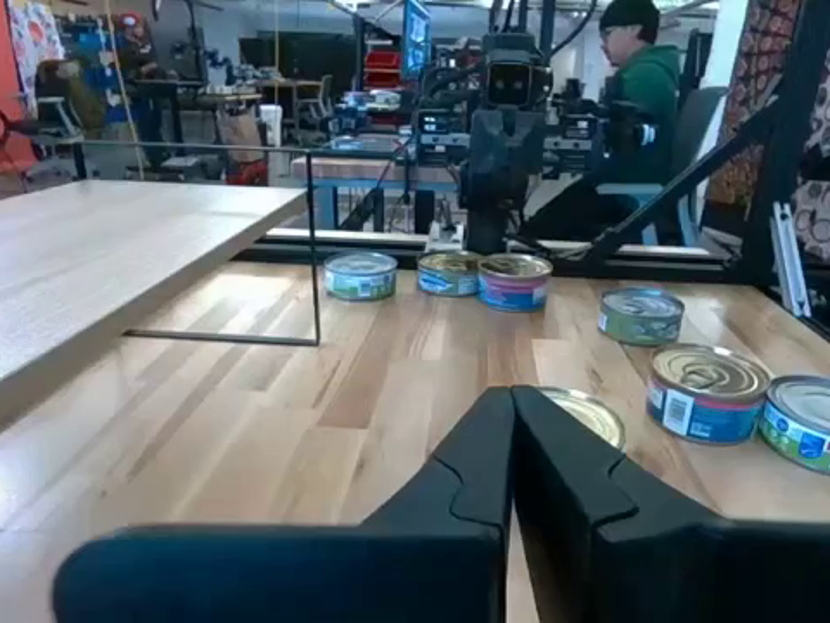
**Question:** From the viewpoint of someone looking back toward the camera, is the gold-lidded tin at [708, 383] on their left or right?
**Answer:** Left.

**Question:** Which half of the photo could you skip when looking for the gold-lidded tin at [708, 383], right or left?
**Answer:** Left.

